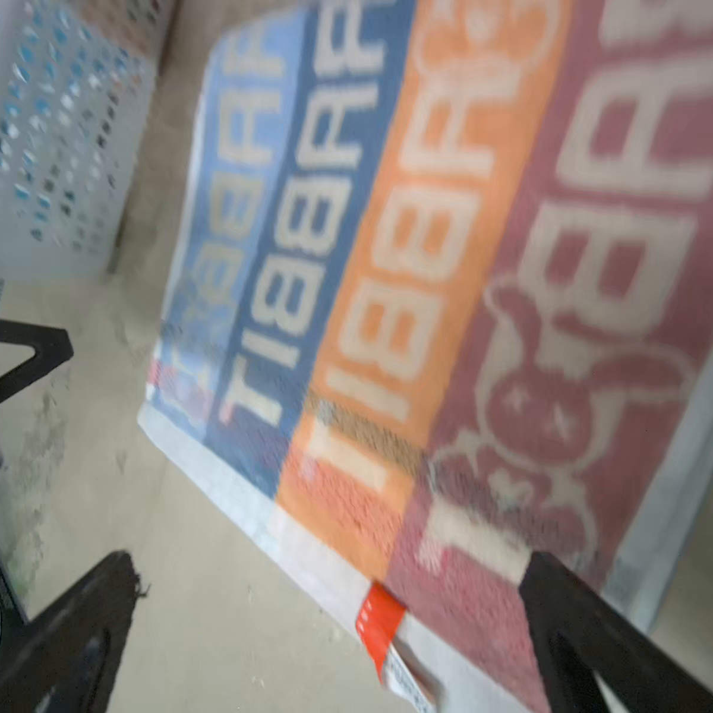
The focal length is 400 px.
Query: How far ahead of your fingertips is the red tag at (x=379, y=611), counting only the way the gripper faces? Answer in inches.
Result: 1.4 in
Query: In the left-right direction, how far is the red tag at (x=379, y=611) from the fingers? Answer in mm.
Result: Right by 21 mm
